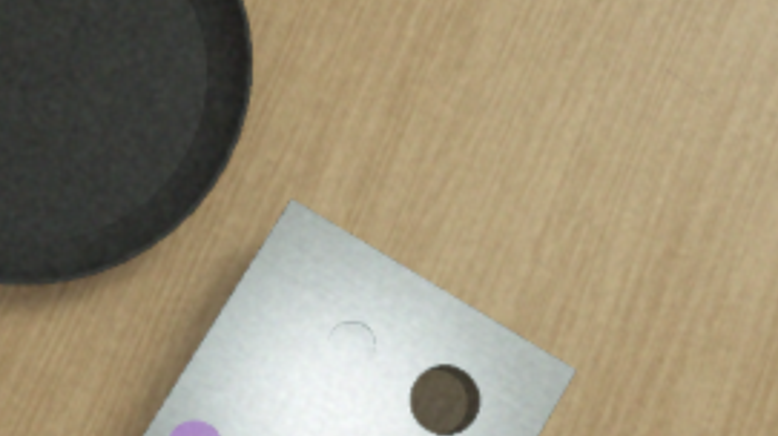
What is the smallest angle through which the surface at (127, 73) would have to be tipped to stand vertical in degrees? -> 90
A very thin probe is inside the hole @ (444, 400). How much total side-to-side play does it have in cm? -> 2.8
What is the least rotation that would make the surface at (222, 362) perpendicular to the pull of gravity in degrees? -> 0
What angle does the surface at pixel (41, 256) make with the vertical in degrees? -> 64
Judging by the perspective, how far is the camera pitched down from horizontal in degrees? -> 79
